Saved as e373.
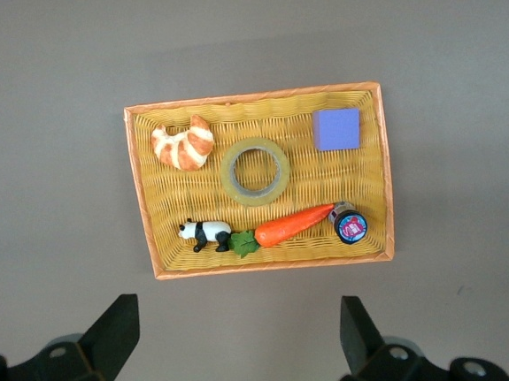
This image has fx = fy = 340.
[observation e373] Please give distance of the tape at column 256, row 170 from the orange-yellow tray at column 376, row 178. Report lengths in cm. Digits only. 19.9
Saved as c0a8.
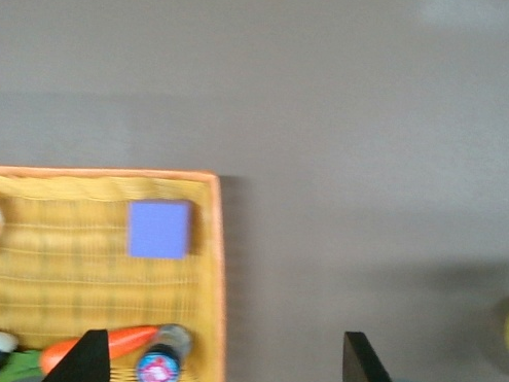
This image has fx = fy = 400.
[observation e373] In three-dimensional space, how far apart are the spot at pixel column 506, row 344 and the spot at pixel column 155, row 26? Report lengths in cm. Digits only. 85.5
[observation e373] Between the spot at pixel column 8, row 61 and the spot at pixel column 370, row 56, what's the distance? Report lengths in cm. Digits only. 61.2
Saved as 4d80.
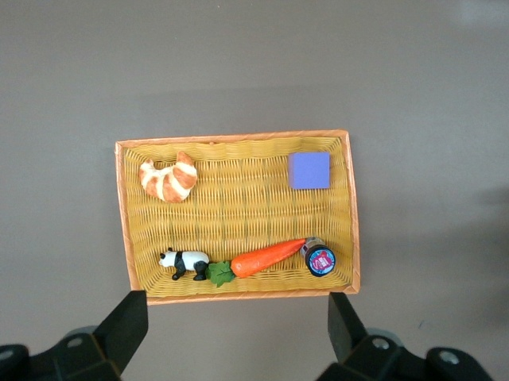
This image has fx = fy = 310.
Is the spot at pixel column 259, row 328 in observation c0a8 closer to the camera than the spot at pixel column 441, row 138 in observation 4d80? Yes
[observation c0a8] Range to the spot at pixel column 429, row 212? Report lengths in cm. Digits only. 50.7
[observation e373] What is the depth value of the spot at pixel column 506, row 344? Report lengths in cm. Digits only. 63.5
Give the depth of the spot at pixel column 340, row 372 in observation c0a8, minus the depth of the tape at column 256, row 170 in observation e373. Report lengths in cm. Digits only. -8.9
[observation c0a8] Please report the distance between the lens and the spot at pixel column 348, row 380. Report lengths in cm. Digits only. 14.2
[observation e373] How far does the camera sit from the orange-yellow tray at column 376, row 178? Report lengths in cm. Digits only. 54.5
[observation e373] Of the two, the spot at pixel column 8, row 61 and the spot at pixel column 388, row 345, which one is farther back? spot at pixel column 8, row 61
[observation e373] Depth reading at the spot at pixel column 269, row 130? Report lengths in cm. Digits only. 58.5
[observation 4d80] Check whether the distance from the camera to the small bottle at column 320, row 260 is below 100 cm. Yes
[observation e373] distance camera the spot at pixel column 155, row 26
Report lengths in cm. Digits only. 56.6
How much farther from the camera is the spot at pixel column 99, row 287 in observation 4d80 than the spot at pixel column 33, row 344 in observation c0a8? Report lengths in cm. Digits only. 9.2
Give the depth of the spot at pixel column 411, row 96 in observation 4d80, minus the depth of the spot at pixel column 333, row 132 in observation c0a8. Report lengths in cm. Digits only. 7.6
